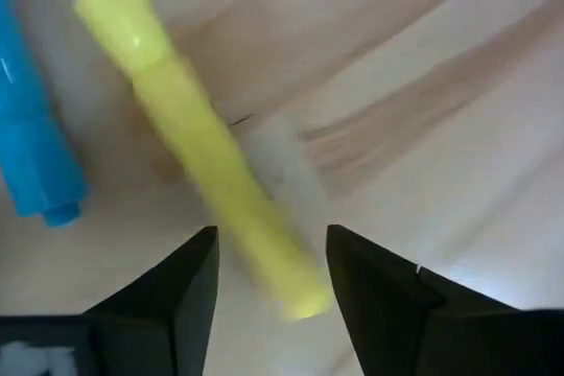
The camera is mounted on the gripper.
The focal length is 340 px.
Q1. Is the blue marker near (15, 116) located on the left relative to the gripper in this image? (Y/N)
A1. Y

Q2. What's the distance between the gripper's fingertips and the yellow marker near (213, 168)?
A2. ~3.2 cm

